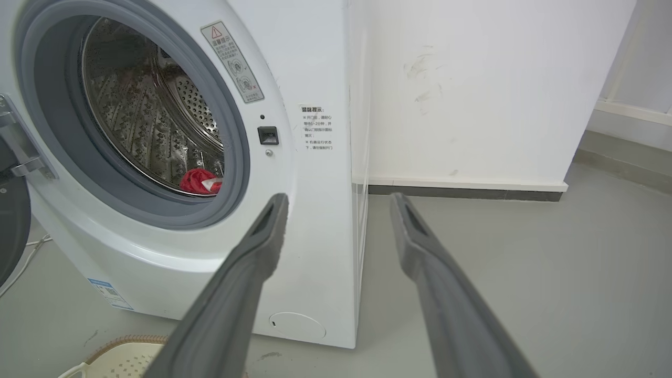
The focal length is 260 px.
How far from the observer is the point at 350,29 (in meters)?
0.232

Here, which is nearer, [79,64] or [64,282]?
[79,64]

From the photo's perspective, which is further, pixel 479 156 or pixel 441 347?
pixel 479 156

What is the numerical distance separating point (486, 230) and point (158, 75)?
1.052 meters

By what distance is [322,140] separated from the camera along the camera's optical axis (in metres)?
0.278

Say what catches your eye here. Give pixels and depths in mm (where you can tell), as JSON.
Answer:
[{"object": "red clothes", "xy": [197, 180], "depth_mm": 525}, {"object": "cable", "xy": [29, 259]}, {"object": "white wall", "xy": [472, 88], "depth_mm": 753}]

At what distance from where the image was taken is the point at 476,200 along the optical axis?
3.074 feet

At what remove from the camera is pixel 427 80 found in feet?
2.513

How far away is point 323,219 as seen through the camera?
0.339 m

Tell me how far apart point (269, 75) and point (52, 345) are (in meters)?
0.853

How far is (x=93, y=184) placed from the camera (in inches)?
16.17

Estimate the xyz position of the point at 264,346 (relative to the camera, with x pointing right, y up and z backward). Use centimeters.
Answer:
(-15.3, -35.7, -56.3)

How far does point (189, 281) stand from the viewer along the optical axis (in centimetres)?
48.0

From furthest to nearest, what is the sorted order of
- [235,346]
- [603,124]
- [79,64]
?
[603,124]
[79,64]
[235,346]

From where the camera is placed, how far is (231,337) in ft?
0.203

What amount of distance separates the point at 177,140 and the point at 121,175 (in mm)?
290

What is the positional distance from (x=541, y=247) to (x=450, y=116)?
1.539 ft

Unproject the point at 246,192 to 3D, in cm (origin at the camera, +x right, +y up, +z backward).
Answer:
(-12.3, -1.0, -36.3)
